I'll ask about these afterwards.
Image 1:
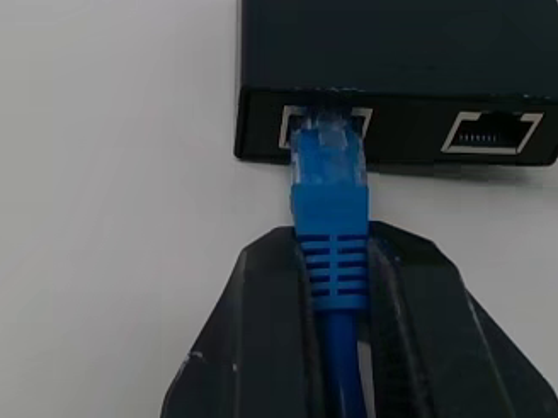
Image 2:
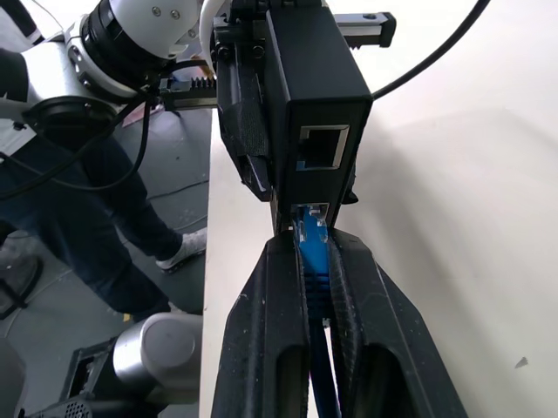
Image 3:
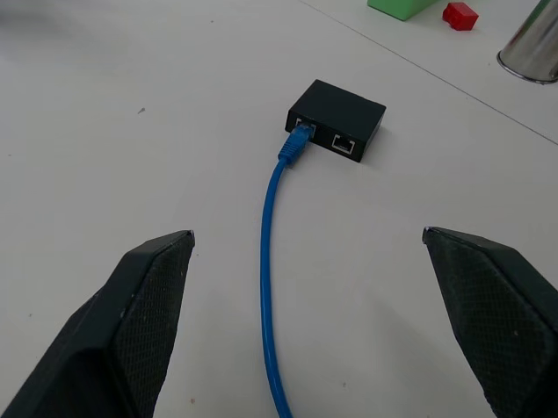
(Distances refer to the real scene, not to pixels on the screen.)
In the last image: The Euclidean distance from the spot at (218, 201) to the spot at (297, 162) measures 59 millimeters.
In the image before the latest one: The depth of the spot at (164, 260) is 1294 millimeters.
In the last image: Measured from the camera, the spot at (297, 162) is 222 millimeters away.
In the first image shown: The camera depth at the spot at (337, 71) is 105 millimeters.
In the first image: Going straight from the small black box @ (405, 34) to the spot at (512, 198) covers 37 millimeters.
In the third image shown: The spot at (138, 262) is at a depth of 74 millimeters.
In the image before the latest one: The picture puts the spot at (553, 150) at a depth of 212 millimeters.
